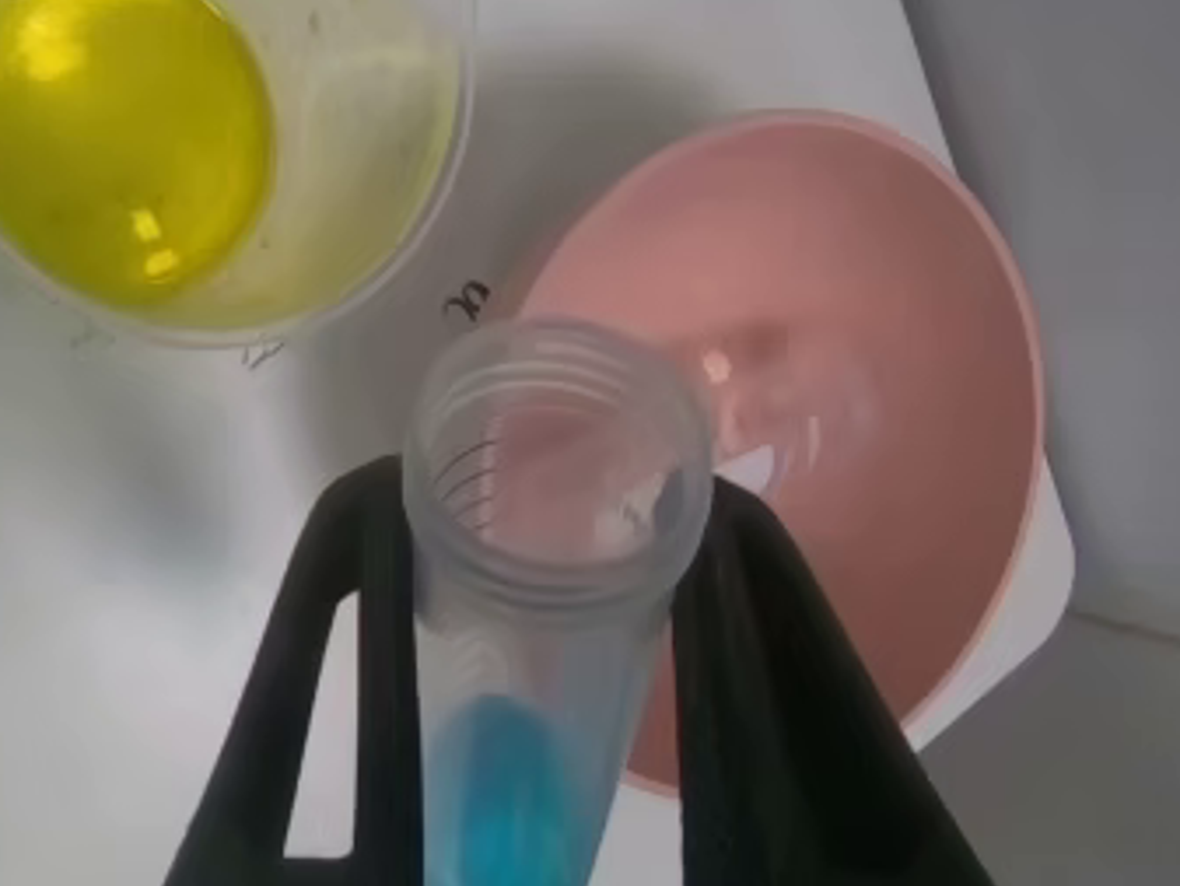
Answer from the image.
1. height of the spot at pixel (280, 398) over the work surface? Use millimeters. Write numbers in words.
zero millimetres
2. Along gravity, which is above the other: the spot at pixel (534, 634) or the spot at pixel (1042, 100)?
the spot at pixel (534, 634)
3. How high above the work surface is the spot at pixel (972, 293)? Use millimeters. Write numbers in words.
sixty-five millimetres
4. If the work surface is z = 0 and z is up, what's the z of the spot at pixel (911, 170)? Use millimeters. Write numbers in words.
seventy-two millimetres
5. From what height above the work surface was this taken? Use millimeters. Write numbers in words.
two hundred sixty-eight millimetres
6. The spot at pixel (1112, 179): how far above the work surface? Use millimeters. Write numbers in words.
forty-nine millimetres
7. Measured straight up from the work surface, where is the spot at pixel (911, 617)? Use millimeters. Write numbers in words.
fifty-nine millimetres
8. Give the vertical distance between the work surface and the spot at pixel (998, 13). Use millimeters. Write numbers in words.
thirty millimetres
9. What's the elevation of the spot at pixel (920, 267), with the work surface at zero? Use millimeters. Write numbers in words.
fifty-eight millimetres
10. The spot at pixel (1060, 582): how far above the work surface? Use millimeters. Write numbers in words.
zero millimetres
